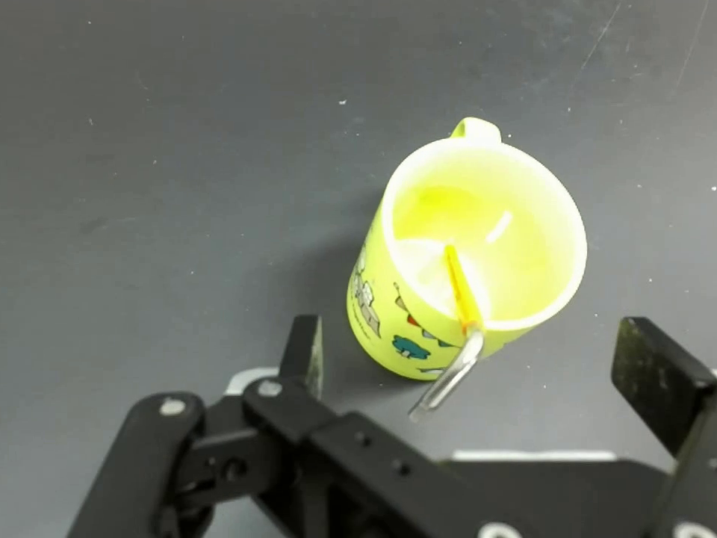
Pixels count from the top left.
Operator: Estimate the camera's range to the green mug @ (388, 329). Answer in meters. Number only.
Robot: 0.24
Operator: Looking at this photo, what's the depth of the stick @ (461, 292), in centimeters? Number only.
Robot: 21
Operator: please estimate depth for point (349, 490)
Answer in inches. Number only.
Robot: 3
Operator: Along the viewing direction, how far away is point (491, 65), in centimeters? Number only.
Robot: 39
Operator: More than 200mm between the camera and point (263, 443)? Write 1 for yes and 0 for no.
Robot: 0
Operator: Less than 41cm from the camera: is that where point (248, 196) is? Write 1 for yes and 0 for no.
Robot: 1
